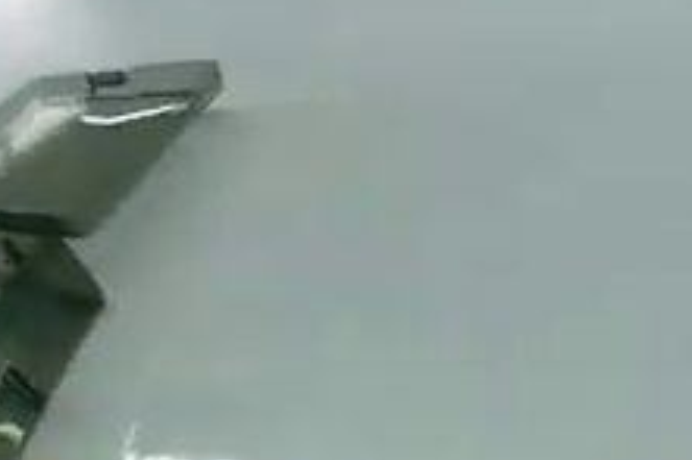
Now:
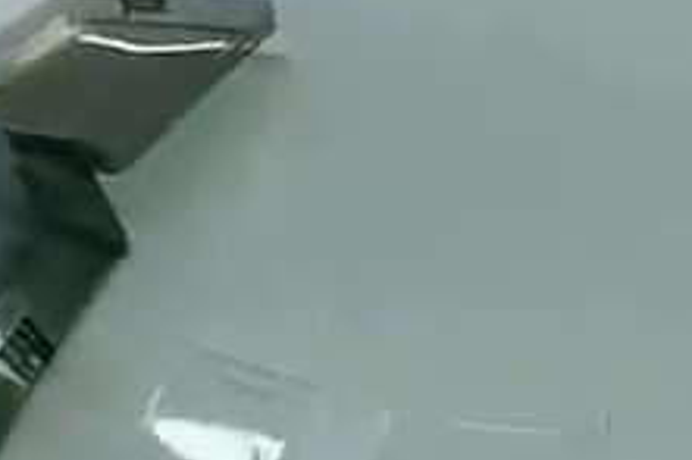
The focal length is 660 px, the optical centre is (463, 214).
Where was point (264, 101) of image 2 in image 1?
[224, 154]
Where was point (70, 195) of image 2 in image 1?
[47, 262]
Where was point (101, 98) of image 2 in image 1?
[70, 171]
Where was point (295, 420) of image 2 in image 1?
[260, 443]
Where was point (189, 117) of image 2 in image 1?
[158, 177]
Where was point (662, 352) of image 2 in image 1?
[603, 342]
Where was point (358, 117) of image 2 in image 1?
[309, 157]
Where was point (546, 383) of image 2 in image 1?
[489, 385]
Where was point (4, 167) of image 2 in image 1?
out of view
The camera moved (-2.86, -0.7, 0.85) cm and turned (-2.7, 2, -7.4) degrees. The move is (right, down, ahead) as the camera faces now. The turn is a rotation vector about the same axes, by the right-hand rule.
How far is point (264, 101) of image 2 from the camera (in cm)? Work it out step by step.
In image 1: (224, 154)
Lens distortion: too large to triangulate
Estimated depth ≈ 28.0 cm
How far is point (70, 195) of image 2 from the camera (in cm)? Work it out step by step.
In image 1: (47, 262)
Lens distortion: too large to triangulate
Estimated depth ≈ 21.3 cm
